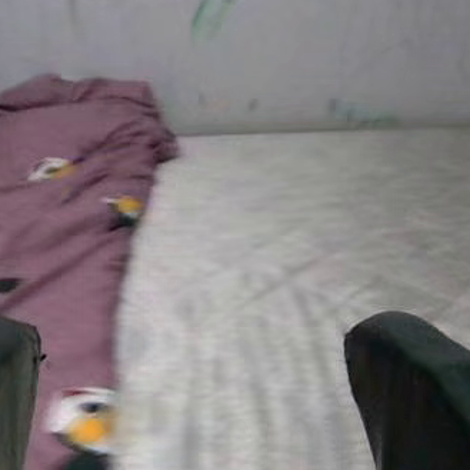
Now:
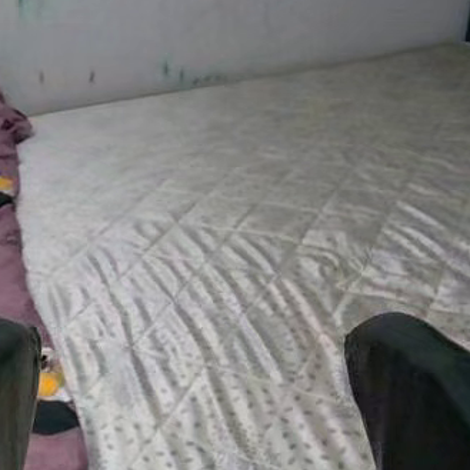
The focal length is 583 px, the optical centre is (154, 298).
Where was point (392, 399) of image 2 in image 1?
on the gripper
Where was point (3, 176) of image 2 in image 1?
[131, 197]
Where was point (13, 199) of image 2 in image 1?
[134, 222]
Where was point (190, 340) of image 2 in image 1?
[254, 420]
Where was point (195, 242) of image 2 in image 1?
[298, 307]
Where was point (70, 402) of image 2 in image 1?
[105, 455]
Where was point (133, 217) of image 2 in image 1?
[245, 265]
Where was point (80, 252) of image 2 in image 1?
[179, 292]
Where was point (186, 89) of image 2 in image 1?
[352, 129]
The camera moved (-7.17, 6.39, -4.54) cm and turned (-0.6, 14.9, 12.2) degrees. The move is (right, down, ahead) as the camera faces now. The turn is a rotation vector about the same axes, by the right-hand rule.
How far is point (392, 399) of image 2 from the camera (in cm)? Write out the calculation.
Same point in image 1: it moves with the camera, so can't triangulate
Estimated depth: about 8.9 cm
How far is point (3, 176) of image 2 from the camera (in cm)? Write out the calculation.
Same point in image 1: (131, 197)
Lens distortion: small
Without the rotation = (131, 197) rotated by (0.6, -14.9, -12.2) degrees = (-48, 210)
Parallax in x = -48 - 3 = -51 px
Pixels from centre = -48 - 154 = -202 px
Depth = (focal length * move right - pixels from centre * move ahead) / parallax = (583 * (-7.17) - (-202) * (-4.54)) / (-51) = (-4180.11 - 917.08) / (-51) = -5097.19 / (-51) = 99.9 cm
